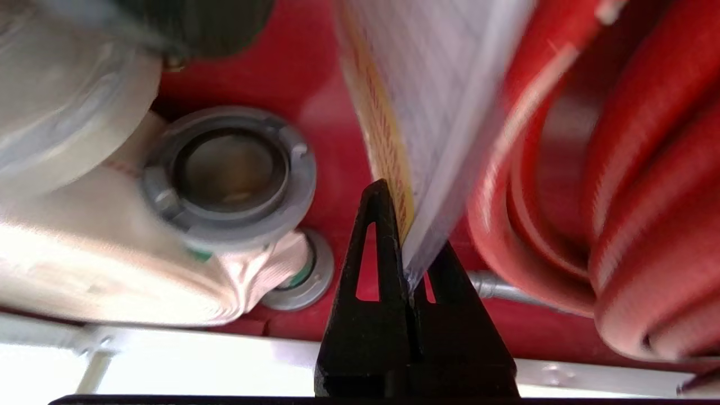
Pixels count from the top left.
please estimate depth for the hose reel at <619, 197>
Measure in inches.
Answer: 5.5 inches.
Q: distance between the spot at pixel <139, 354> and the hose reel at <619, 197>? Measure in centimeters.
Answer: 44.7 centimeters.
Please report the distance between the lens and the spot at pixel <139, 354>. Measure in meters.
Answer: 0.385 meters.
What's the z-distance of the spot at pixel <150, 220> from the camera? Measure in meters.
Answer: 0.230 meters.
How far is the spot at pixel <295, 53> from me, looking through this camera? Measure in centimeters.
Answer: 23.2 centimeters.
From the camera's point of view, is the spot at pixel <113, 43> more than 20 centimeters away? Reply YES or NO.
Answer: NO.
